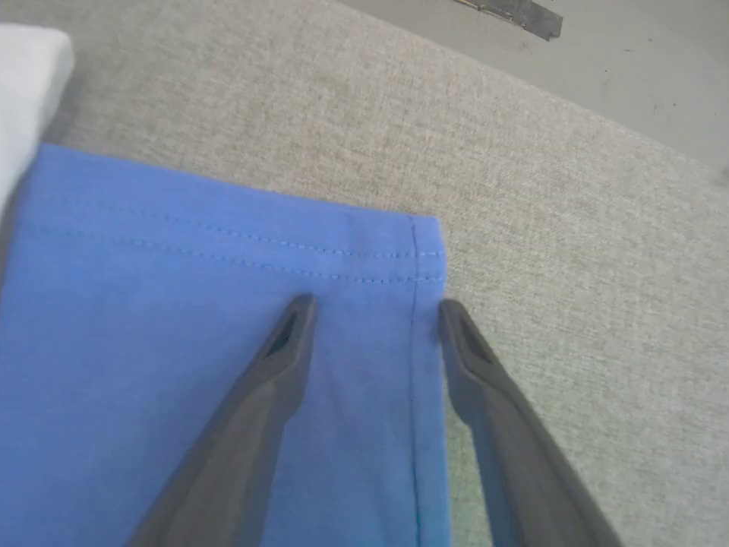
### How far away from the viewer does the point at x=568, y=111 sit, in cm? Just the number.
13.3

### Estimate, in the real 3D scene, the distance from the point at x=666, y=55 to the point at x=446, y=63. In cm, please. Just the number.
67.5

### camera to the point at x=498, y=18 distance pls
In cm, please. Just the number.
51.4

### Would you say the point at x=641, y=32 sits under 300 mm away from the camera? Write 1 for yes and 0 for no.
0

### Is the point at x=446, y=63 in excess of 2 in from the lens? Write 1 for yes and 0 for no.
1

